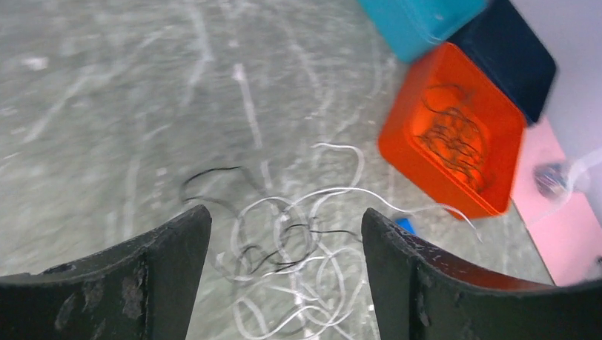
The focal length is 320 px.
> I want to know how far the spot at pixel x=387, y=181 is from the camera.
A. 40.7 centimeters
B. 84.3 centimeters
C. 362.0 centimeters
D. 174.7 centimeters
A. 40.7 centimeters
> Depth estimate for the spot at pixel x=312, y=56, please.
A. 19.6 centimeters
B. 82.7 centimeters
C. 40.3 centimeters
C. 40.3 centimeters
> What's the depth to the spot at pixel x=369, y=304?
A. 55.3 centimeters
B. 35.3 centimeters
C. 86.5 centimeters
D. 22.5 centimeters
B. 35.3 centimeters
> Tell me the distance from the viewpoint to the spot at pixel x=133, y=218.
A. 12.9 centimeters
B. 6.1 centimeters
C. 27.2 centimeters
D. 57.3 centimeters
C. 27.2 centimeters
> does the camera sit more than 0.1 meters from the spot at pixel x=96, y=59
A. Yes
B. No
A. Yes
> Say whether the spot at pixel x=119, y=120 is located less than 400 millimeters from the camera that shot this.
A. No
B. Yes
B. Yes
